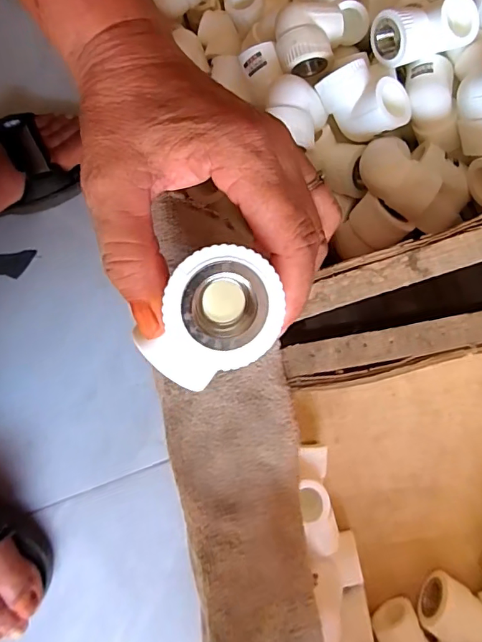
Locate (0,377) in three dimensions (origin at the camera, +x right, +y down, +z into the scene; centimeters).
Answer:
(-22.8, 3.7, 51.3)

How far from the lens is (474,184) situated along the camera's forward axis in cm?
30.5

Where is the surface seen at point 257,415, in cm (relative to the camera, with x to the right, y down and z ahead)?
(0.9, 3.6, 24.2)

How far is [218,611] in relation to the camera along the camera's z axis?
24.9cm

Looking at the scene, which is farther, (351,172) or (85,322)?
(85,322)

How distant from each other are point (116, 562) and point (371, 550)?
225 millimetres

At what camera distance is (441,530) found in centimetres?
48.0

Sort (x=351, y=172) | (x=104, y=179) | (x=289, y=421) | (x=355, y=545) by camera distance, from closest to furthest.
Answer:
(x=104, y=179)
(x=289, y=421)
(x=351, y=172)
(x=355, y=545)

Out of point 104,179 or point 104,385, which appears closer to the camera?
point 104,179

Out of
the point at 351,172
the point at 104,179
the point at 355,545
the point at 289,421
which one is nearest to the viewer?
the point at 104,179

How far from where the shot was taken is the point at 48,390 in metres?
0.51

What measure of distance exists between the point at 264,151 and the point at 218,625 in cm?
20.1

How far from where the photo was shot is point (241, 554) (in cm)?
24.4

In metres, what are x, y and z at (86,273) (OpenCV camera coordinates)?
(-0.160, -0.062, 0.522)

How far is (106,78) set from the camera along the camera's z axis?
16.7 centimetres

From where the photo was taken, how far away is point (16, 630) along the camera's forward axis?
0.49m

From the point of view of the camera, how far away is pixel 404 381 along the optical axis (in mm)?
484

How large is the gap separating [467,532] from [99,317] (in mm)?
395

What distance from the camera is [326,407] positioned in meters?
0.48

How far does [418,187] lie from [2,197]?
38.9 cm

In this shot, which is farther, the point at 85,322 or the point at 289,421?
the point at 85,322

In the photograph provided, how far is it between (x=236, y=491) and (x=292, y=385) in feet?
0.17

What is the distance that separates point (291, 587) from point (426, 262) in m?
0.16
